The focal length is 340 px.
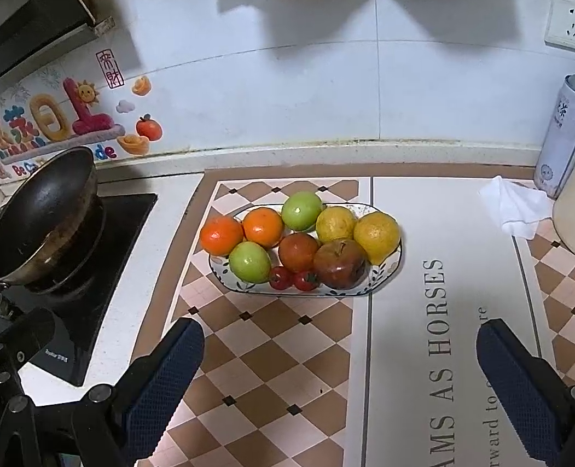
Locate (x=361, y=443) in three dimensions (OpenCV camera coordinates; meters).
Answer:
(0.074, 0.234, 0.317)

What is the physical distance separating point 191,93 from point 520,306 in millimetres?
613

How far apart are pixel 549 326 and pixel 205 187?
61.8 cm

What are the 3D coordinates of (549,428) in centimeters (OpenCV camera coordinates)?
(6.1, 4.9, 5.3)

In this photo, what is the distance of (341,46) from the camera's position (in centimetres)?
43.4

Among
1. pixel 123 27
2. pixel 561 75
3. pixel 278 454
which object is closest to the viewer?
pixel 278 454

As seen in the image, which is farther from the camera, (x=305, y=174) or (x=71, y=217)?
(x=305, y=174)

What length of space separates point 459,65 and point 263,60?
0.986ft

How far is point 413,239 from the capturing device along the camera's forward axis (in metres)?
0.470

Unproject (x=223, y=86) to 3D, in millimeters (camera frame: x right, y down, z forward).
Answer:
(-113, -241, 521)

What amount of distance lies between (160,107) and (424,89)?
18.19 inches

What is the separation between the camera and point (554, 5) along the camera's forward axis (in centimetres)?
27.9

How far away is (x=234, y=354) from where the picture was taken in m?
0.417

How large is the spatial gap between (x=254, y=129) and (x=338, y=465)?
53.2cm

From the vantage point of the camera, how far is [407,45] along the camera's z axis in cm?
41.0

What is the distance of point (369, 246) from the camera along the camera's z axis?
418mm

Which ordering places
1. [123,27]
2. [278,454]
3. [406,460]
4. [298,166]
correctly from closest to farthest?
[406,460] → [278,454] → [123,27] → [298,166]

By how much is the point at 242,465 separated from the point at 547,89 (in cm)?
69.7

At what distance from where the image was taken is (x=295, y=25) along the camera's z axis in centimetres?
42.0

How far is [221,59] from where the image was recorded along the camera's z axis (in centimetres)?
48.0

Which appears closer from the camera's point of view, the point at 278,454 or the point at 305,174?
the point at 278,454

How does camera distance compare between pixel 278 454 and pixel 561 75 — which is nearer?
pixel 278 454

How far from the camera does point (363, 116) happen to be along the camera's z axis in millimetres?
527
